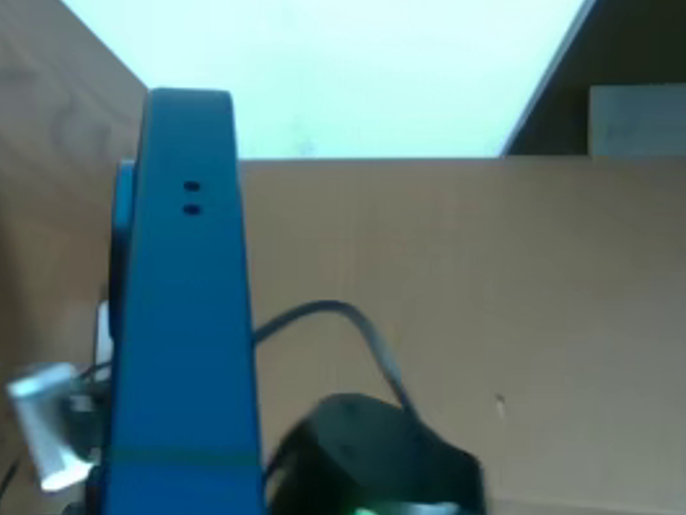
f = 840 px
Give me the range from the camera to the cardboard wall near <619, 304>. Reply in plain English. The cardboard wall near <619, 304> lies at roughly 104.2 centimeters from the camera.
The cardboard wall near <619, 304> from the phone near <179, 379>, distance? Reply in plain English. From the cardboard wall near <619, 304> to the phone near <179, 379> it is 100.9 centimeters.
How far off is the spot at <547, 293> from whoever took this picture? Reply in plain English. The distance from the camera to the spot at <547, 293> is 105.1 centimeters.
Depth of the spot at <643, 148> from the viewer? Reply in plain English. Measured from the camera, the spot at <643, 148> is 107.7 centimeters away.
